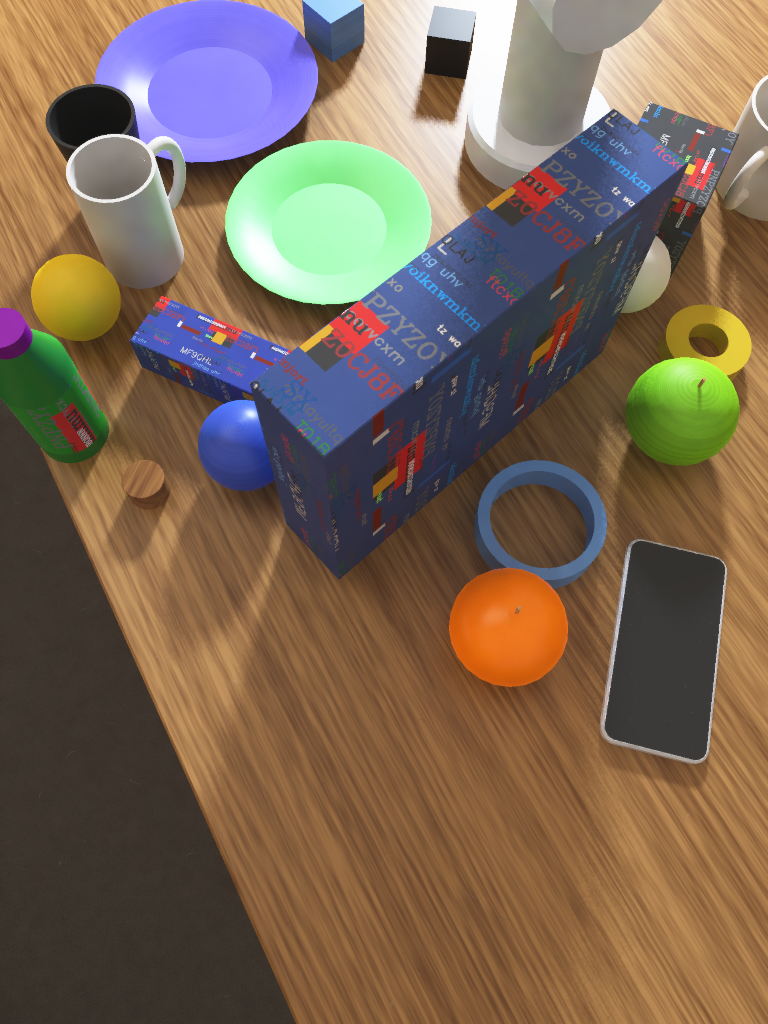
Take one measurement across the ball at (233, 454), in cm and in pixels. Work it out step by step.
Physical size ≈ 6.2 cm
Edges: (221, 406), (242, 490)
Size in the image = sqrt((242 - 221)^2 + (490 - 406)^2) = 87 px
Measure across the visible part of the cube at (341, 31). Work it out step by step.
Physical size ≈ 5.6 cm
Edges: (305, 31), (363, 31)
Size in the image = 363 - 305 = 58 px
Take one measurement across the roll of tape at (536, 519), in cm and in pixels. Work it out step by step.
Physical size ≈ 9.3 cm
Edges: (479, 502), (603, 540)
Size in the image = sqrt((603 - 479)^2 + (540 - 502)^2) = 130 px
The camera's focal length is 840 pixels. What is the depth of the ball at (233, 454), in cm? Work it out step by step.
Depth = focal length * physical size / size in the image = 840 * 6.2 / 87 = 59.9 cm
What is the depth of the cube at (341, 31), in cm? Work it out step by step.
Depth = focal length * physical size / size in the image = 840 * 5.6 / 58 = 81.1 cm
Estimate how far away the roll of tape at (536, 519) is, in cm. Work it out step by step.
Depth = focal length * physical size / size in the image = 840 * 9.3 / 130 = 60.1 cm
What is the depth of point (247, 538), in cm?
62.6
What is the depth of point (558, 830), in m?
0.55
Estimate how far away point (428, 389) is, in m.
0.46
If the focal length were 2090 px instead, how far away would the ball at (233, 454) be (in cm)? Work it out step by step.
Depth = focal length * physical size / size in the image = 2090 * 6.2 / 87 = 148.9 cm
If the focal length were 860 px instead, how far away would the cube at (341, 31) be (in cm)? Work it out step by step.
Depth = focal length * physical size / size in the image = 860 * 5.6 / 58 = 83.0 cm
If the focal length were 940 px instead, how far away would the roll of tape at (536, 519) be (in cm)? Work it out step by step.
Depth = focal length * physical size / size in the image = 940 * 9.3 / 130 = 67.2 cm
